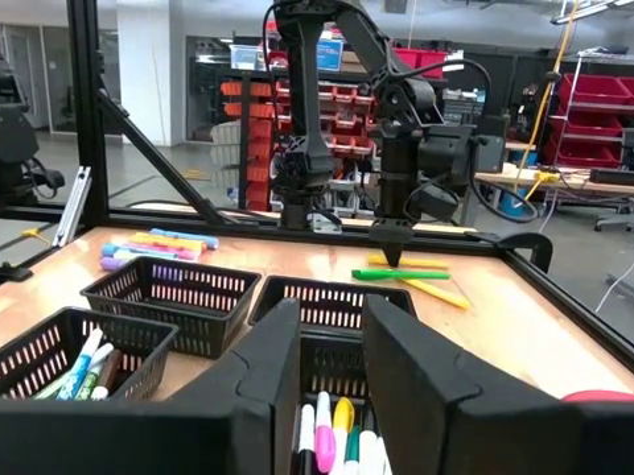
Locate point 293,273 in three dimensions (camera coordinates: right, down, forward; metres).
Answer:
(-0.035, 0.053, 0.621)

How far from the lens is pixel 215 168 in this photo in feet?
8.579

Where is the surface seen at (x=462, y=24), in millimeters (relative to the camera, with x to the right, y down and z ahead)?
(1297, -1908, 3930)

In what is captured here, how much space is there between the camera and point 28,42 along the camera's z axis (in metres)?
3.912

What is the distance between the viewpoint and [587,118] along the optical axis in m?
3.126

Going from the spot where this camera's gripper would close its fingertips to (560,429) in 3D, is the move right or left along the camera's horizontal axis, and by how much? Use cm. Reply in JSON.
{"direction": "right", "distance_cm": 2.0}

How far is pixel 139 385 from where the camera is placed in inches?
11.89

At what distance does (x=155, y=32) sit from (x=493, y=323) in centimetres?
452.2

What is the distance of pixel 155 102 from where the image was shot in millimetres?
4236

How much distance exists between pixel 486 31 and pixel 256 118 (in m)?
2.672

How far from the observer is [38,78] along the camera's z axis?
3.975 m

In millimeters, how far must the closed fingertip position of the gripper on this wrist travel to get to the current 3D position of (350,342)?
260

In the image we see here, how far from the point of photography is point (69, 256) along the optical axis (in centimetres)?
59.9

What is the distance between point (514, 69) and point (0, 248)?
4086 mm

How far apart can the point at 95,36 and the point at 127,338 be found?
517 millimetres

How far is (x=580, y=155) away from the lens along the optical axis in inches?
120.64

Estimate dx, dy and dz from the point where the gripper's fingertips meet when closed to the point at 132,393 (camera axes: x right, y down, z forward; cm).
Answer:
(-13.4, 9.3, 18.6)

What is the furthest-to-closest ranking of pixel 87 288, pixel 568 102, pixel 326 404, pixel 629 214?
pixel 629 214
pixel 568 102
pixel 87 288
pixel 326 404

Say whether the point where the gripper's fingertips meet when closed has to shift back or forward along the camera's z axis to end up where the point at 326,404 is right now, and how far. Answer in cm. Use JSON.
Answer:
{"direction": "forward", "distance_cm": 23.2}

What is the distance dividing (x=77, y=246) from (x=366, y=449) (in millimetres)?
549

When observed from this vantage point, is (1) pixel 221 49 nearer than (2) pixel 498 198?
No

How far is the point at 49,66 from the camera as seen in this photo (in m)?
3.953

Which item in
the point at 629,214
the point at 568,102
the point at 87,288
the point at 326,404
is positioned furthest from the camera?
the point at 629,214

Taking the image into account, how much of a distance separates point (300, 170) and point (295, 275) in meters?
0.190

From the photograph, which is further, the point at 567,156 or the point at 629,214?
the point at 629,214

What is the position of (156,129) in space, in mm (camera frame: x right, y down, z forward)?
(-1649, -1102, 4288)

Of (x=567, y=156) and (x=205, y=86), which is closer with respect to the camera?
(x=567, y=156)
